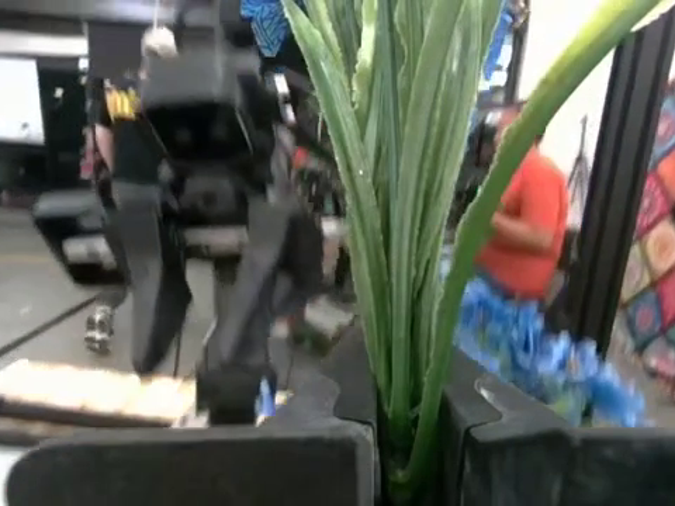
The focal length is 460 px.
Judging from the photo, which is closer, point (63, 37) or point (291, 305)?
point (291, 305)

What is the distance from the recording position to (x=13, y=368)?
69.8 centimetres

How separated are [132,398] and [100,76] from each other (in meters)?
4.920

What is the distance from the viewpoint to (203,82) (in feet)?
0.672

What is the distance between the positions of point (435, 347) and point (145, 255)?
0.594 feet

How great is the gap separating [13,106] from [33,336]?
10.589 ft

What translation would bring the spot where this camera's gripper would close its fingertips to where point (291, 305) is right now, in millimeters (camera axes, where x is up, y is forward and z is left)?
(-5, 108, 34)

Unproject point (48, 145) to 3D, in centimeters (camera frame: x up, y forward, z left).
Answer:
(110.3, 471.2, 295.9)

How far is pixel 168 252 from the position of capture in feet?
0.736

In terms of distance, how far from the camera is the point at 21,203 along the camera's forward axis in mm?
4832

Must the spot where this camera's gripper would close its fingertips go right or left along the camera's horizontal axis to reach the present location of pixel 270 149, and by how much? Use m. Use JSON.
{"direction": "left", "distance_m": 0.046}

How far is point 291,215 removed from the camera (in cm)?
22.1

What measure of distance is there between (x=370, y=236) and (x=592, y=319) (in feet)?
1.387

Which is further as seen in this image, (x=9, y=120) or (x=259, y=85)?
(x=9, y=120)

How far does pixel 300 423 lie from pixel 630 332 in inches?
141.02

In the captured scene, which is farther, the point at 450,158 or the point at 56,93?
the point at 56,93

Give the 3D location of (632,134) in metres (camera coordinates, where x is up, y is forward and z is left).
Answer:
(0.104, 0.390, -0.258)

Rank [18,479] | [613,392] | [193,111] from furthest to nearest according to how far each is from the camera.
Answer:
1. [613,392]
2. [193,111]
3. [18,479]

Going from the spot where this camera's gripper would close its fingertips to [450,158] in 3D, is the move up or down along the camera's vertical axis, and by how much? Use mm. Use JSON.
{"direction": "up", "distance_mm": 37}

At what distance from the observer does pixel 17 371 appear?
0.693 meters

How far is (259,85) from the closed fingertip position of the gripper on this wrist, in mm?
152

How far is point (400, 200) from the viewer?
8.3cm

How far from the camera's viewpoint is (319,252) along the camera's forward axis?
22.1 centimetres

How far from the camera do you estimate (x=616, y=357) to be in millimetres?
2972

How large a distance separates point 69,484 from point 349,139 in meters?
0.066

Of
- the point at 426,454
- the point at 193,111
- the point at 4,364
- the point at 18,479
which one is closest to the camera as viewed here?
the point at 18,479

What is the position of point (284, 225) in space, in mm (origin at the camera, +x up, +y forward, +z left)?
(13, 219, 25)
